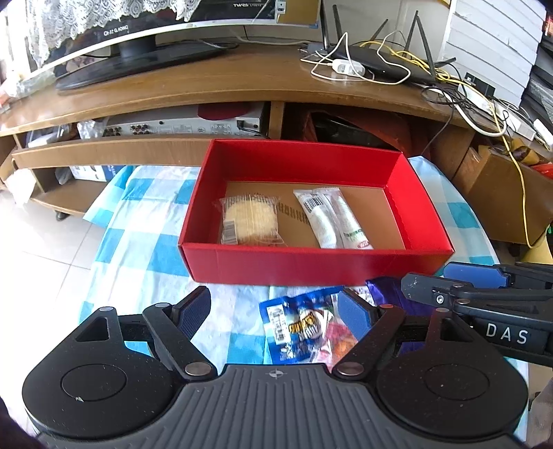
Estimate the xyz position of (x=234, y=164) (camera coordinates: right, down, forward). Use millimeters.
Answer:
(-58, -97, 356)

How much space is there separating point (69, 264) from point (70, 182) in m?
0.237

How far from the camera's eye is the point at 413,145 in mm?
515

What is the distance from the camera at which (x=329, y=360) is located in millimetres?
203

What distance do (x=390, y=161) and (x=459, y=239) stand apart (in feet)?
0.533

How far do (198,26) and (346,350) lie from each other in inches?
23.86

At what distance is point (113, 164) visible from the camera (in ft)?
1.332

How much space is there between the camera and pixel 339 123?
1.463ft

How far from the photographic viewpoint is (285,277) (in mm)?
258

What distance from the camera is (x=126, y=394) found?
0.044 metres

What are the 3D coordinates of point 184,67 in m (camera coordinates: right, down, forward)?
(-0.176, -0.317, 0.399)

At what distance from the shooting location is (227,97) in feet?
1.019

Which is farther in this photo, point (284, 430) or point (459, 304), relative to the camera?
point (459, 304)

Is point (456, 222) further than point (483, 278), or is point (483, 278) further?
point (456, 222)

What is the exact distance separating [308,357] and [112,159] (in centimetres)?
45.4

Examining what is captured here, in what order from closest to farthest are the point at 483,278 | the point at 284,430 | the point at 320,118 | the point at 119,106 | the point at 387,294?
the point at 284,430 < the point at 483,278 < the point at 387,294 < the point at 119,106 < the point at 320,118

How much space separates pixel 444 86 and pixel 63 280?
40.78 inches

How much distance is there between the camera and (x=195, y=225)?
250 millimetres

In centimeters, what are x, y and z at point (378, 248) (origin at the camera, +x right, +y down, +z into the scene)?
(13.1, 2.0, 31.0)

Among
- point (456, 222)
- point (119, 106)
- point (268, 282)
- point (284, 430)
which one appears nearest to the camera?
point (284, 430)

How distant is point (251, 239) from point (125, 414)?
0.224 metres

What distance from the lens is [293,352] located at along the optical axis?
220 mm

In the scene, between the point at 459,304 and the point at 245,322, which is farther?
the point at 245,322
